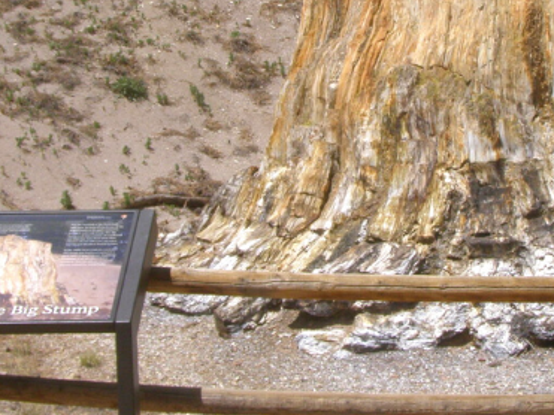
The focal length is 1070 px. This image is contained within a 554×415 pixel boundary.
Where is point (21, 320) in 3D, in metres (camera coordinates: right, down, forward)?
(-0.69, 0.30, 3.03)

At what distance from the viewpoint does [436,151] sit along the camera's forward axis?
273 inches

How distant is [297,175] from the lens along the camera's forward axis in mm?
7444

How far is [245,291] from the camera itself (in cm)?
361

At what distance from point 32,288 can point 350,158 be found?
4.32 meters

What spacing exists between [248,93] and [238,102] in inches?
10.2

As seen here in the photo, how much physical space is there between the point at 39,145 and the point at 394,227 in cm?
646

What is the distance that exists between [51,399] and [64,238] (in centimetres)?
66

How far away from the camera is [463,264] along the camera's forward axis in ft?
21.2

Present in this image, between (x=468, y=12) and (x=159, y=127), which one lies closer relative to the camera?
(x=468, y=12)

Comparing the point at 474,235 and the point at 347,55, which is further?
the point at 347,55

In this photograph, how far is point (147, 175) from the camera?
39.5 feet

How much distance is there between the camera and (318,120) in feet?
25.3

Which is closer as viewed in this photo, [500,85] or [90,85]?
[500,85]

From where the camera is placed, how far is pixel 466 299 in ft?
11.8

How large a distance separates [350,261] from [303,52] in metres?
2.14

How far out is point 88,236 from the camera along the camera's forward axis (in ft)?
10.8

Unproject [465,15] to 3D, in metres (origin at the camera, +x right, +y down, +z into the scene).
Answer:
(1.30, -1.32, 7.26)

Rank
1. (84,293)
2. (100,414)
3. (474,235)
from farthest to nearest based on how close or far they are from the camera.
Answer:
(474,235), (100,414), (84,293)

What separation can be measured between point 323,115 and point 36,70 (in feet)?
22.1

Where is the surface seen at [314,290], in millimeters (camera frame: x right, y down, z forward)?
(126, 272, 3588)

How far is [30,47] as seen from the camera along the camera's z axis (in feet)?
45.6

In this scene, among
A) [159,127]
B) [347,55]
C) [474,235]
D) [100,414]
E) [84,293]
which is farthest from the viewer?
[159,127]
